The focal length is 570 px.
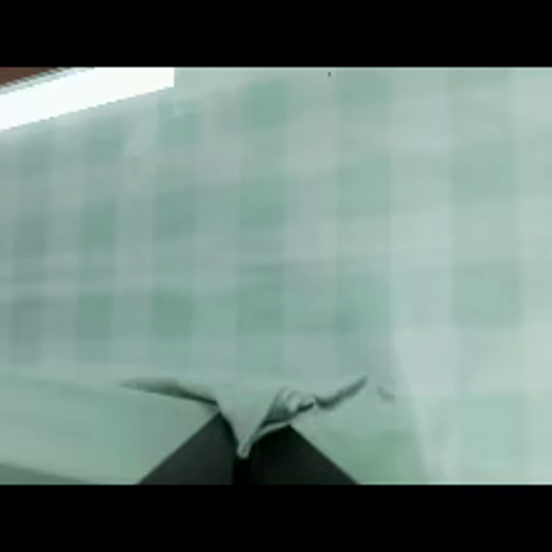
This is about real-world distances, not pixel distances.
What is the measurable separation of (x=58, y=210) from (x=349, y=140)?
0.275m

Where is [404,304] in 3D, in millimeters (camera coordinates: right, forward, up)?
(87, 394, -20)

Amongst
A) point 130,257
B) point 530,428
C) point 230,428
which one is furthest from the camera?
point 130,257

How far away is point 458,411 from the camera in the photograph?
371 mm

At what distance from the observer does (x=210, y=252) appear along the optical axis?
45.8 centimetres

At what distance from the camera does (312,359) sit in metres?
0.412

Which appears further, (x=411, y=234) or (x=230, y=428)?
(x=411, y=234)

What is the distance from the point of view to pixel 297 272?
1.403ft

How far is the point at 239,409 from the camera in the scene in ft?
0.604

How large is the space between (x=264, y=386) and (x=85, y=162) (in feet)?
0.890

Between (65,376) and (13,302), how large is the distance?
0.096 metres

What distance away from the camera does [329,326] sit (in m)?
0.411

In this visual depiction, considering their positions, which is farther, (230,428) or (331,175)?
(331,175)

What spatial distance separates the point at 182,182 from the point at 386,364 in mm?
226

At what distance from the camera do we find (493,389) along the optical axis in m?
0.364

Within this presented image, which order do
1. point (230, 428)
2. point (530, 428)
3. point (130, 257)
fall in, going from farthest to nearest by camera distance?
point (130, 257) → point (530, 428) → point (230, 428)

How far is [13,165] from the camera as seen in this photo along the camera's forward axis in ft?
1.820

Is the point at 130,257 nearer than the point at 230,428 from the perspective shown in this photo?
No

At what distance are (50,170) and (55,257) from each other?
0.087 m

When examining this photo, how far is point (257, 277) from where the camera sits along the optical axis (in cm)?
43.8

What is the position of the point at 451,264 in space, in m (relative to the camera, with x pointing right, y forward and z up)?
(0.116, 0.389, 0.007)

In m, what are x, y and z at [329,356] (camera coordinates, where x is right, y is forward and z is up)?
(0.038, 0.407, -0.058)

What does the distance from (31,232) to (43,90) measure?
14.1cm
